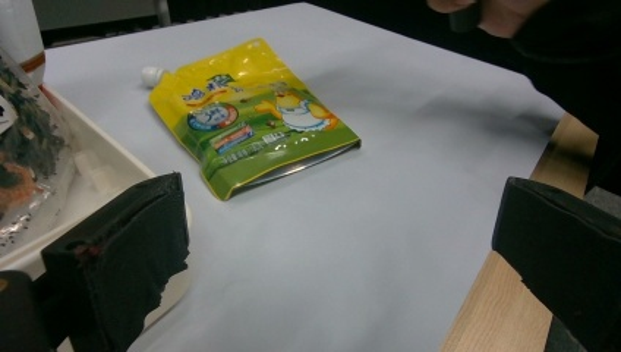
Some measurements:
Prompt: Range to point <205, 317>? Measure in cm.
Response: 16

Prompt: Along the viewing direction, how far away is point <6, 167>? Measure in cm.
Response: 16

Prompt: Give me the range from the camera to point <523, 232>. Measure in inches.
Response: 3

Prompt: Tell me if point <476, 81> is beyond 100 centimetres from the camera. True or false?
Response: false

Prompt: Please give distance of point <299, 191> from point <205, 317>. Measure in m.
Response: 0.11

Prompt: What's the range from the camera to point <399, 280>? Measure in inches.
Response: 8

